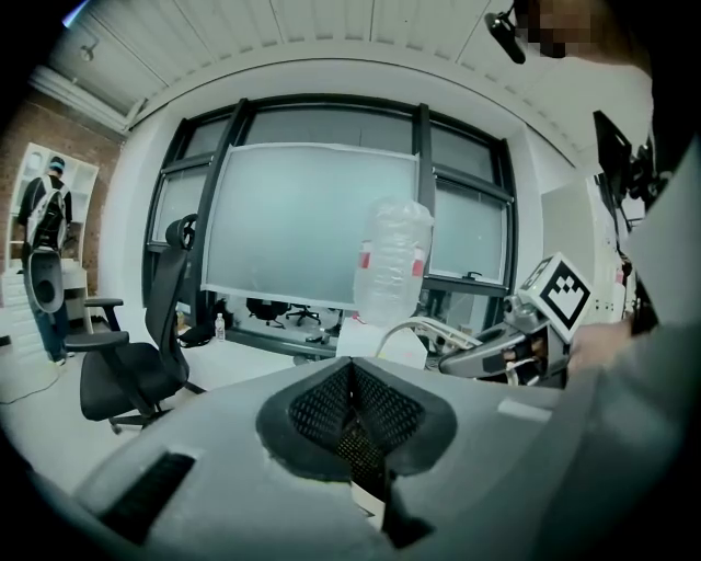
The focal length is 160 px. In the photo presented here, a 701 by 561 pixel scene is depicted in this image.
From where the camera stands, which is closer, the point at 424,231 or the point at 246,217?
the point at 424,231

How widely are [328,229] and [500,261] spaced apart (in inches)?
57.97

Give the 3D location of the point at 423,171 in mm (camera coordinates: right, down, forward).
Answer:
(530, -789, 1048)

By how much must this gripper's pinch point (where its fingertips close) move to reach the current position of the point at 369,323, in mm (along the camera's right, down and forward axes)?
(59, 119, 495)

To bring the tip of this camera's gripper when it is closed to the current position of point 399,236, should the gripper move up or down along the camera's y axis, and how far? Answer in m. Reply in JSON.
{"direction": "up", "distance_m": 0.187}

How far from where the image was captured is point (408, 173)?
113.7cm

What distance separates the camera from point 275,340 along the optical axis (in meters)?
1.23

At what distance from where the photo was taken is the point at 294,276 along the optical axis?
1.16 meters

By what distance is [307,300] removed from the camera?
1.17 meters

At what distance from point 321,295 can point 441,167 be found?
1345mm

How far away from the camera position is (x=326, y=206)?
1.14 m

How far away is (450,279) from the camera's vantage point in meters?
1.09

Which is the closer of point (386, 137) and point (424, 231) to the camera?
point (424, 231)

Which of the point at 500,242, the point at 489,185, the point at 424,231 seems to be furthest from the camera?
the point at 500,242

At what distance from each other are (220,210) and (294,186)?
67.8 cm

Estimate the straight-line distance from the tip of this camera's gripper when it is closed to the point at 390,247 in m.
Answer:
0.46

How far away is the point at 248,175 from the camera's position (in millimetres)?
1114

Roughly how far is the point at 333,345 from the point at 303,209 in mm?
1088

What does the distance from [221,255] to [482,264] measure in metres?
2.13

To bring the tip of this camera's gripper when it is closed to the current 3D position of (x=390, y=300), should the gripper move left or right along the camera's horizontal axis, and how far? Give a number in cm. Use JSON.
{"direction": "right", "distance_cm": 12.3}

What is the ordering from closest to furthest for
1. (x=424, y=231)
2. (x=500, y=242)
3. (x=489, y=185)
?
1. (x=424, y=231)
2. (x=489, y=185)
3. (x=500, y=242)

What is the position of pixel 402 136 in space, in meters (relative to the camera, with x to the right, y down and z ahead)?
(0.441, -1.229, 1.146)

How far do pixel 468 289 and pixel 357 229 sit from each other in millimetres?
947

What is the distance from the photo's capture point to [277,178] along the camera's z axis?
3.673 feet

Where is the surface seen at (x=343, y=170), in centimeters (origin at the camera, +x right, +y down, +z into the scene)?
(-6.3, -81.6, 112.6)

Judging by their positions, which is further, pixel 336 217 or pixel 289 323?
pixel 289 323

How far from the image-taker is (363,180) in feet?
3.72
